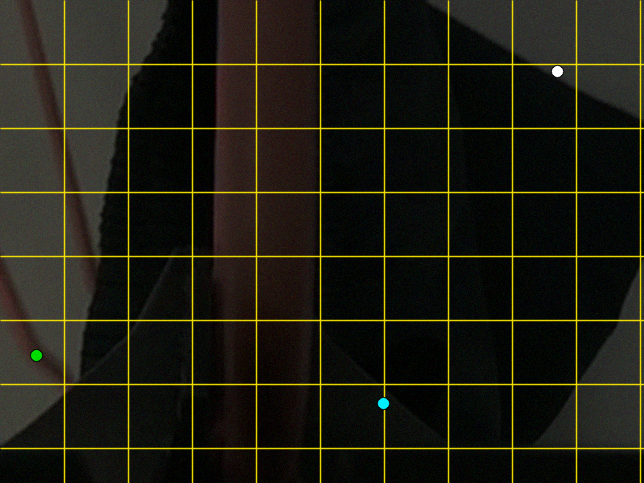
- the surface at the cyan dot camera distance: 8.9 cm
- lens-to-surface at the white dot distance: 53.5 cm
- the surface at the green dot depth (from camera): 56.4 cm
